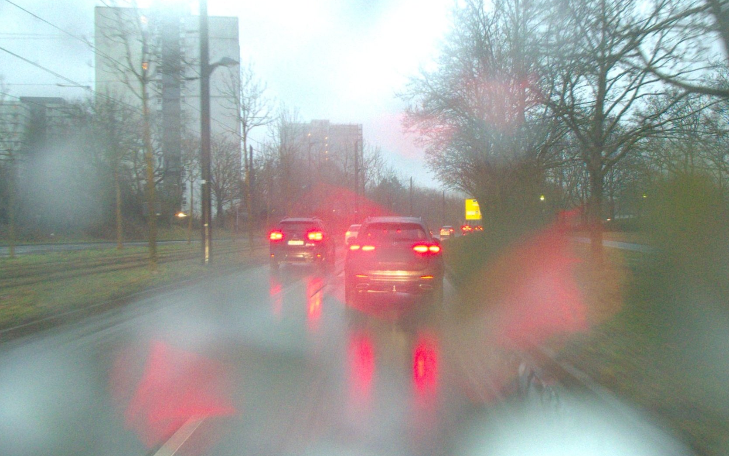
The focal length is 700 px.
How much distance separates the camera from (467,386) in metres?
12.0

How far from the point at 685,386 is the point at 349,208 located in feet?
24.4

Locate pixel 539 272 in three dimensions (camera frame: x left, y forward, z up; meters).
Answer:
(-4.70, 18.86, -1.13)

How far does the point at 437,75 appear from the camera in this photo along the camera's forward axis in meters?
32.2

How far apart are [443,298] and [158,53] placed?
33.6 ft

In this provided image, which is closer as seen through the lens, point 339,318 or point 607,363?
point 607,363

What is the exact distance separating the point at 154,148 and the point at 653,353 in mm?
13865

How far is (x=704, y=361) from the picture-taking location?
657 centimetres

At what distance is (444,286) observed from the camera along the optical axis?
40.1 feet

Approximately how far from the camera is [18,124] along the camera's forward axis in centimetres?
2863

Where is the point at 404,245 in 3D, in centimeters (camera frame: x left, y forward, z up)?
(-70, 1228, -29)

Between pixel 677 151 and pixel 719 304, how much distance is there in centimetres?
1330

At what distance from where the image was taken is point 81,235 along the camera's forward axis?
6291 centimetres

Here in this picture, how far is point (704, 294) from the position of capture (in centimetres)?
1225

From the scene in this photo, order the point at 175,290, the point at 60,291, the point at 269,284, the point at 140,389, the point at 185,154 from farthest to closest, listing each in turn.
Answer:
the point at 185,154
the point at 269,284
the point at 175,290
the point at 60,291
the point at 140,389

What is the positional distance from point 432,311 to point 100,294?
6.04 m

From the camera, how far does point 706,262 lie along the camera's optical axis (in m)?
21.1

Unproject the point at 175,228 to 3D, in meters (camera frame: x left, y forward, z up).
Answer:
(20.48, 76.45, 0.01)

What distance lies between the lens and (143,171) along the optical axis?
56.9 feet

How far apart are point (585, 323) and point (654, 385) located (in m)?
3.39

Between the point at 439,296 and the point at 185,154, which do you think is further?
the point at 185,154

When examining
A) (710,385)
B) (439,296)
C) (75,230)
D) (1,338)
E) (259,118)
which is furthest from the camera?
(75,230)

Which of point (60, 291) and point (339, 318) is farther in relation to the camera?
point (60, 291)
